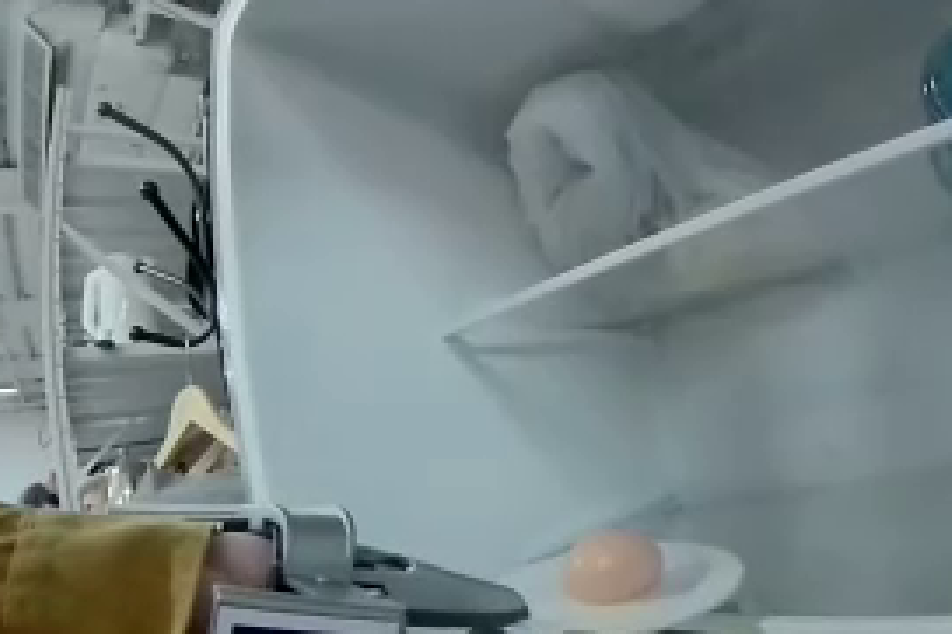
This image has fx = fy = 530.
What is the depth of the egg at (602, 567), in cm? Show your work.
True span ≈ 5.4 cm
Opposite edges: (568, 567), (663, 567)
Apparent span = 663 - 568 = 95 px
Distance from the camera = focal length * true span / apparent span = 530 * 5.4 / 95 = 30.1 cm
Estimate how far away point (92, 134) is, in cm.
87.5
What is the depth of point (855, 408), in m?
0.45
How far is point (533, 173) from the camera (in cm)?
40.9
